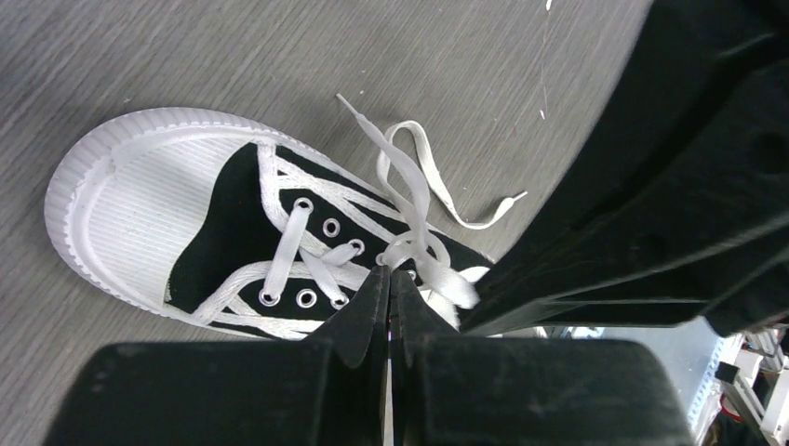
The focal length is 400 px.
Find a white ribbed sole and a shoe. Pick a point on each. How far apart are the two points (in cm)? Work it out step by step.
White ribbed sole: pixel (129, 188), depth ≈ 14.4 cm
Shoe: pixel (212, 222), depth ≈ 16.2 cm
Difference across the image ≈ 2.5 cm
Depth difference = 16.2 − 14.4 = 1.8 cm
Distance = √(difference across the image² + depth difference²) = √(2.5² + 1.8²) = 3.1 cm
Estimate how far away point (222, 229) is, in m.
0.164
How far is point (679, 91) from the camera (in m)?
0.082
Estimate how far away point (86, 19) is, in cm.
16.1
